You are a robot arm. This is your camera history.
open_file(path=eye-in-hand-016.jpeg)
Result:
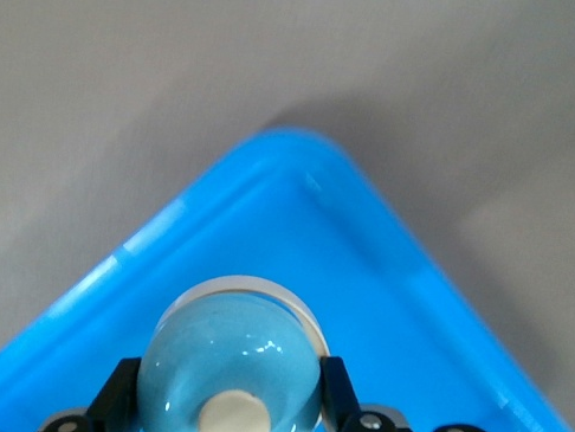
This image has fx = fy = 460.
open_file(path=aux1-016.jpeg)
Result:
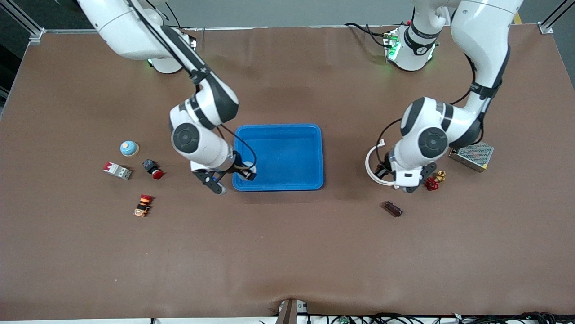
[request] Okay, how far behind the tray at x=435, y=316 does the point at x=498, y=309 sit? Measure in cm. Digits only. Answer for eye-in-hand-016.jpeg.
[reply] 3.3
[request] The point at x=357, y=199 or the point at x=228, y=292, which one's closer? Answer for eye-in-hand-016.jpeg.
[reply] point at x=228, y=292
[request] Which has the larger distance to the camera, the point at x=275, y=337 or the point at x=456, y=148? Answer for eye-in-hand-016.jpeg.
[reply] point at x=456, y=148
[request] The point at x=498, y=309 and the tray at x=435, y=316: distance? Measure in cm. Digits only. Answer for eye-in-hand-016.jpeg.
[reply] 5.4
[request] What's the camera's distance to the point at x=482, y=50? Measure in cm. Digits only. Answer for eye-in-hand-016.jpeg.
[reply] 20.5
